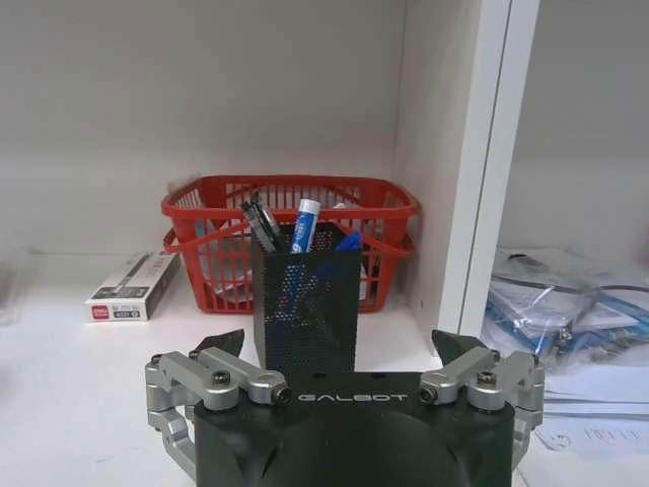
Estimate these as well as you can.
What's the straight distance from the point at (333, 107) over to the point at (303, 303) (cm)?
around 30.3 centimeters
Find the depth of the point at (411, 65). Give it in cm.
around 43.6 centimeters
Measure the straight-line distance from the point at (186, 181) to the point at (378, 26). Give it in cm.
around 30.5 centimeters
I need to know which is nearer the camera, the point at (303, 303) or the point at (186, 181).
the point at (303, 303)
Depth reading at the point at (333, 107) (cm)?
around 49.4 centimeters
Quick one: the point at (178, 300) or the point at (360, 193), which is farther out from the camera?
the point at (360, 193)
